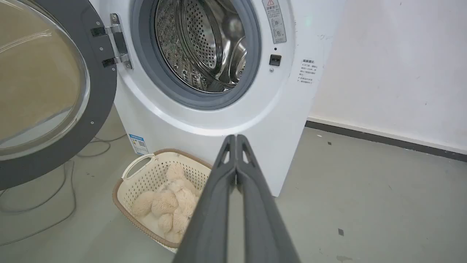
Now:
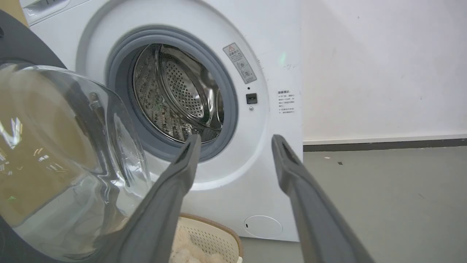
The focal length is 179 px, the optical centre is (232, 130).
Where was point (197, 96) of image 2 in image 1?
[213, 45]
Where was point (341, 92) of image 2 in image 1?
[355, 77]
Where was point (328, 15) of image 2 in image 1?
out of view
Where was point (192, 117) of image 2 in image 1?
[203, 66]
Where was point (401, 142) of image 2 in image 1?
[391, 139]
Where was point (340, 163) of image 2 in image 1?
[329, 143]
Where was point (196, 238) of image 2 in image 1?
[188, 174]
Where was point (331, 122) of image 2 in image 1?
[335, 104]
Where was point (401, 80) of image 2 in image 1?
[415, 81]
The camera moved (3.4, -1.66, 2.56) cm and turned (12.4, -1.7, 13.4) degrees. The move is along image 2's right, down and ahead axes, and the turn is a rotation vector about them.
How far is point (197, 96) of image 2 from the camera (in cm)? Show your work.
Same point in image 1: (213, 45)
Lens distortion: small
Corrected for the turn = (213, 45) rotated by (-12.4, 1.7, -13.4) degrees = (206, 94)
Parallax in x = 206 - 197 = 9 px, too small to triangulate
Estimated depth ≈ 79.7 cm
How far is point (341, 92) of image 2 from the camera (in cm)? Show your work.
Same point in image 1: (355, 77)
Lens distortion: small
Corrected for the turn = (355, 77) rotated by (-12.4, 1.7, -13.4) degrees = (345, 90)
Parallax in x = 345 - 341 = 4 px, too small to triangulate
Estimated depth ≈ 77.2 cm
